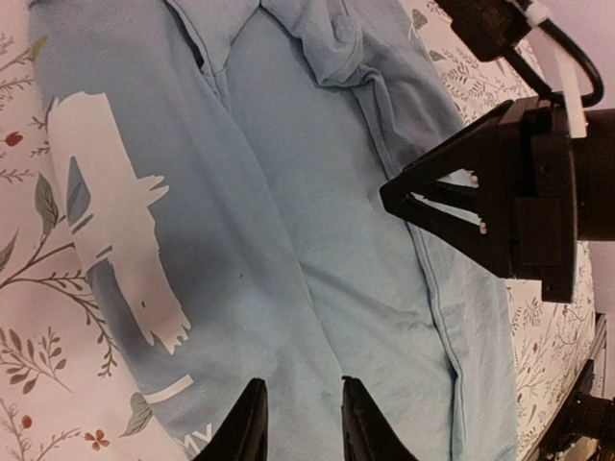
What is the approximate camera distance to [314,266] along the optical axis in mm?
174

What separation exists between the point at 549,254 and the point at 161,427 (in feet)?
0.61

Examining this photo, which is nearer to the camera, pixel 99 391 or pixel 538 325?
pixel 99 391

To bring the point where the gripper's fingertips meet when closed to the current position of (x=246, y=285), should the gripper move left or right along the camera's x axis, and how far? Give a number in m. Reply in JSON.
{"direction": "left", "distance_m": 0.028}

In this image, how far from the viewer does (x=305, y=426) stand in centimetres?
16.0

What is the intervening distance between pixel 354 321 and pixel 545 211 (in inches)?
4.76

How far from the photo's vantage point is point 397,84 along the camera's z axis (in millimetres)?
200

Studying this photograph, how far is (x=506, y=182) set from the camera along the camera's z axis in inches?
4.14

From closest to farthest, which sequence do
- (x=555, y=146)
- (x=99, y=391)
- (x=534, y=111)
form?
1. (x=555, y=146)
2. (x=534, y=111)
3. (x=99, y=391)

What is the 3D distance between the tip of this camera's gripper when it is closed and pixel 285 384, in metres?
0.07

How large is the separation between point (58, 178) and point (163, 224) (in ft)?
0.17

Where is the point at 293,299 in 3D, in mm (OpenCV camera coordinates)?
(-6, 37, 162)

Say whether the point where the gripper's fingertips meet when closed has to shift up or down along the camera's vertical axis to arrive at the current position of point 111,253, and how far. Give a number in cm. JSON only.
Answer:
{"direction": "up", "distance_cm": 4.1}

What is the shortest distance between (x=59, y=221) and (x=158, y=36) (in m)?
0.10

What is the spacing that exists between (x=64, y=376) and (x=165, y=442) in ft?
0.20

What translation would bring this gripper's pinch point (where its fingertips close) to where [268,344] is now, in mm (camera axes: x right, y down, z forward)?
(-18, 7, 61)

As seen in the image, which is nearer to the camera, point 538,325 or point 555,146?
point 555,146

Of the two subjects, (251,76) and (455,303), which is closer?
(251,76)

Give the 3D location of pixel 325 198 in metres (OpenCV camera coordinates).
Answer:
(0.011, -0.015, 0.181)

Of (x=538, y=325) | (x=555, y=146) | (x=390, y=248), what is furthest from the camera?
(x=538, y=325)

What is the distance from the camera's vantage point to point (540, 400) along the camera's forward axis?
288mm

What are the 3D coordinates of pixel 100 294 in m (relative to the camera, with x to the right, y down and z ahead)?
(-0.084, 0.028, 0.115)

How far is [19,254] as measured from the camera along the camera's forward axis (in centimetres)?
11.1

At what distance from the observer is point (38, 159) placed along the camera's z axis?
11.8cm

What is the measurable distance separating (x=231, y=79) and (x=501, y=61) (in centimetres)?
32.3

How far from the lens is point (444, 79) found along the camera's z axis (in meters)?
0.24

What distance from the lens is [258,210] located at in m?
0.15
